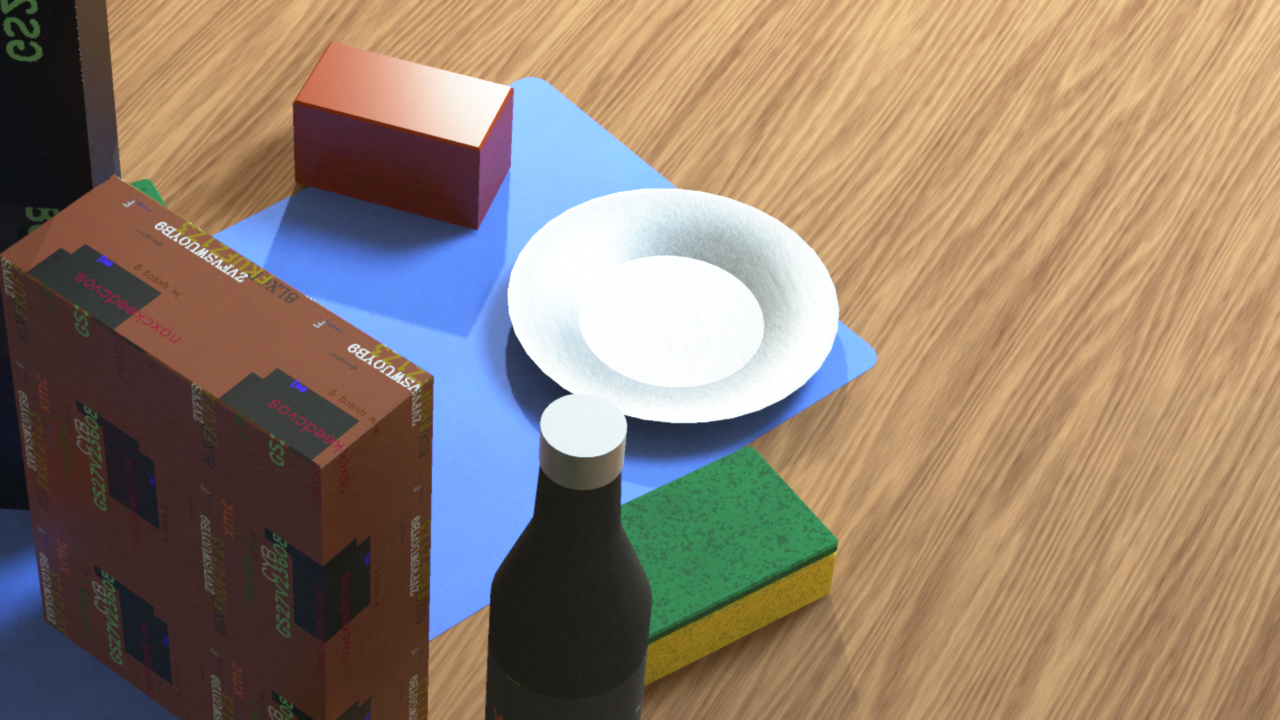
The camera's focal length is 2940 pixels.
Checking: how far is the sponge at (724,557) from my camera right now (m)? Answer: 1.24
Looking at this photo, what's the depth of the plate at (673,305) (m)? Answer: 1.39
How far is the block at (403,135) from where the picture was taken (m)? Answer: 1.39
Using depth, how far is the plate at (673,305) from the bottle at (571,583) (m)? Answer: 0.35
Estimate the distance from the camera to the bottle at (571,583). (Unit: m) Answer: 1.05
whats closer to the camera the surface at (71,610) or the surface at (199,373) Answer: surface at (199,373)
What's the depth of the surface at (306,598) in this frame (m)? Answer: 1.08
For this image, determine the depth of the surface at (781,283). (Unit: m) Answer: 1.39
